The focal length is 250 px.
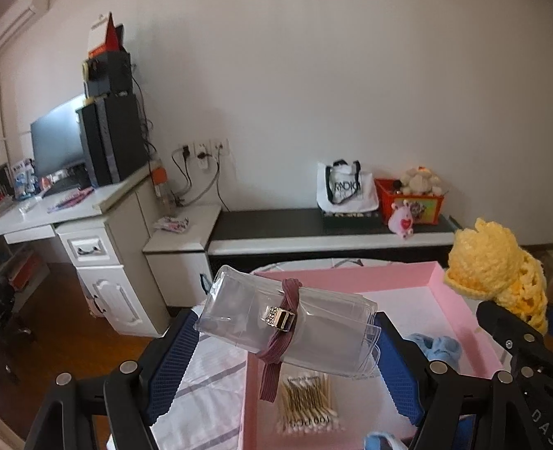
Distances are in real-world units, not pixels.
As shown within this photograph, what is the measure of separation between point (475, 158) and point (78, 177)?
2.839 metres

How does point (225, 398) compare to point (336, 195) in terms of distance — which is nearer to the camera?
point (225, 398)

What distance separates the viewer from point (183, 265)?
52.88 inches

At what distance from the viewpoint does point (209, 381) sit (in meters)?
0.322

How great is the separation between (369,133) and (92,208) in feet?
5.118

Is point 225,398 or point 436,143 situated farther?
point 436,143

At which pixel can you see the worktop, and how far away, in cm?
(199,412), 27.4 cm

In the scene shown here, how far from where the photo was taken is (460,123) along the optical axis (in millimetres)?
1287

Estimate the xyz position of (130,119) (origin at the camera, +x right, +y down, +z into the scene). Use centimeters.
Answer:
(-81.1, -60.4, 120.8)

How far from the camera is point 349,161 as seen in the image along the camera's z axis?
1.491 meters

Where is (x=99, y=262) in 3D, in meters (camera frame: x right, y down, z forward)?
(-0.986, 0.191, 1.195)

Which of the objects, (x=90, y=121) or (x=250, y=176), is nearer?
(x=90, y=121)

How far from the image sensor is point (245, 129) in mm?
1442

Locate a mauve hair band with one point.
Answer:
(279,354)

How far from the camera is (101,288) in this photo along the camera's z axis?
1.293 m

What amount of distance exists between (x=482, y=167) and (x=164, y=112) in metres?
2.169

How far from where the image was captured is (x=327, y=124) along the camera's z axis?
4.594ft

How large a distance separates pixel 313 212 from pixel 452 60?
54.29 inches

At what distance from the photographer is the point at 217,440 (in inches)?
9.40
